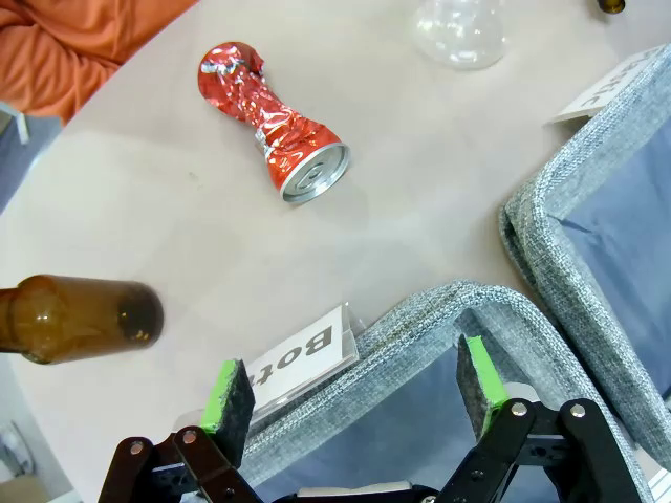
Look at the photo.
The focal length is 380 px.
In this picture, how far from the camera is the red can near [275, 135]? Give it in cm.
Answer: 22.3 centimeters
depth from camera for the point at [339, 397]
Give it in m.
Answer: 0.172 meters
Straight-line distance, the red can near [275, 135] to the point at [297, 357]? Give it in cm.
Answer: 13.3 centimeters
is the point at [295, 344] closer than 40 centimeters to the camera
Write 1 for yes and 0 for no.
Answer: 1
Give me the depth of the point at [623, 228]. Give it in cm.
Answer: 21.5 centimeters
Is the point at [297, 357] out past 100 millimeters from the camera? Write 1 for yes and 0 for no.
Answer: 1
